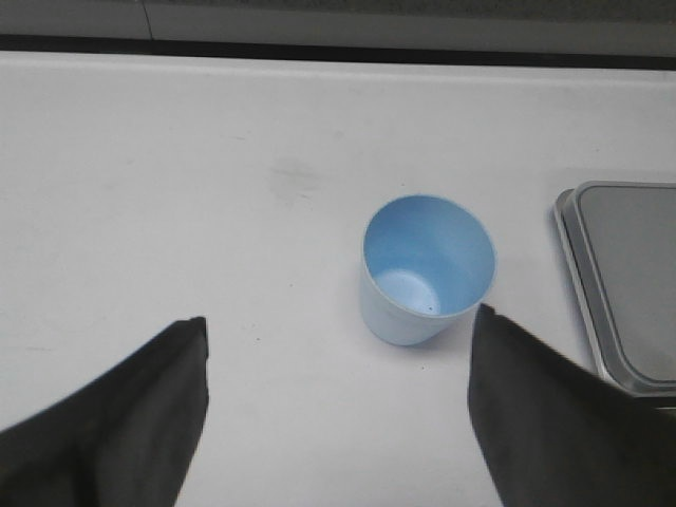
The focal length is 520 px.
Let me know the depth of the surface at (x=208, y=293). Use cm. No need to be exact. 35 cm.
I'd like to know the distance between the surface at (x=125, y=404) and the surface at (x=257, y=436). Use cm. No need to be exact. 25 cm.
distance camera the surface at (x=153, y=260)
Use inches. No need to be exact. 14 in.
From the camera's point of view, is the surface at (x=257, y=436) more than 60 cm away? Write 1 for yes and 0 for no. 0
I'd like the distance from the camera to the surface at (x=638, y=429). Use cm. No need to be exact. 7 cm.
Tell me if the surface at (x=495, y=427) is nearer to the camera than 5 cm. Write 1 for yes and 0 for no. 0
